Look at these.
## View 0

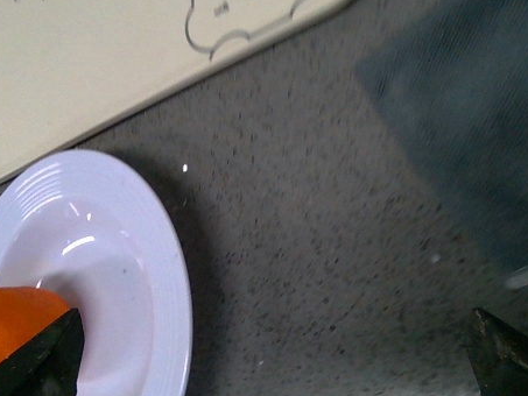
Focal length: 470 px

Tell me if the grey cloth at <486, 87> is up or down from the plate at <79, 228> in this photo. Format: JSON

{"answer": "up"}

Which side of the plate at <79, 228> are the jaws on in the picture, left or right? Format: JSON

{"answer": "right"}

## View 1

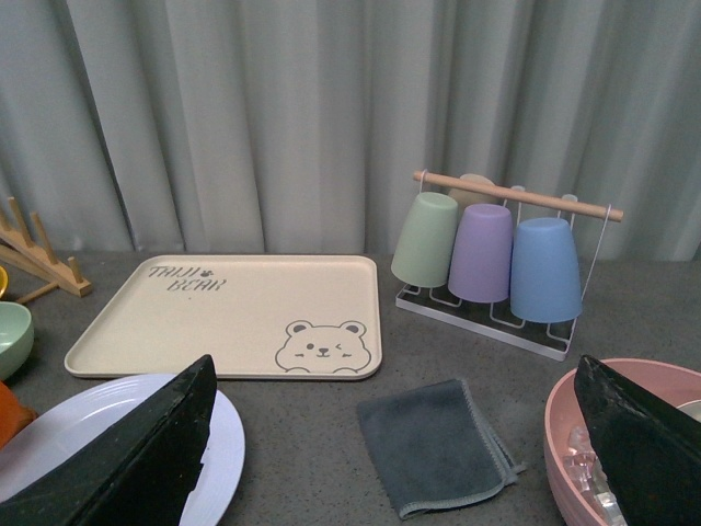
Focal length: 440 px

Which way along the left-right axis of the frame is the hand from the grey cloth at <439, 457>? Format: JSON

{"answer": "left"}

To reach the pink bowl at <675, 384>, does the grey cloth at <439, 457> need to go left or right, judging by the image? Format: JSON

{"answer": "right"}

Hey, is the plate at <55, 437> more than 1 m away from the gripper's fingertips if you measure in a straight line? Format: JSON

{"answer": false}

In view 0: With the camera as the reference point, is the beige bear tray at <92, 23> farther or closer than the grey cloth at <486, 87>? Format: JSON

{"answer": "farther"}

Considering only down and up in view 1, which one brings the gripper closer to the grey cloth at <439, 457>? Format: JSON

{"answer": "down"}

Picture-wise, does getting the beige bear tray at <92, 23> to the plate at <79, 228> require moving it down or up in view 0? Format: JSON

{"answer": "down"}

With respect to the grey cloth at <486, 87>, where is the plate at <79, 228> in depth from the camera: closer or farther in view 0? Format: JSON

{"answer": "farther"}

